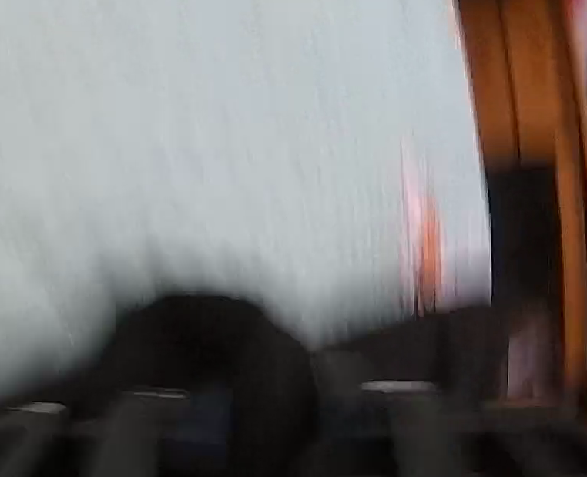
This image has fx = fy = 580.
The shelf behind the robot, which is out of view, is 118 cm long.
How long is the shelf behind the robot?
The shelf behind the robot is 118 cm long.
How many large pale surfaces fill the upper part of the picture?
There is one large pale surface.
Estimate the camera's range to the pale green sheet near column 19, row 13. In inches, please. Return JSON.
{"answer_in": 5.2}
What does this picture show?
It is a blurry close view of a large pale surface with dark shapes along the bottom, a small orange and pink streak, and an orange-brown area on the right.
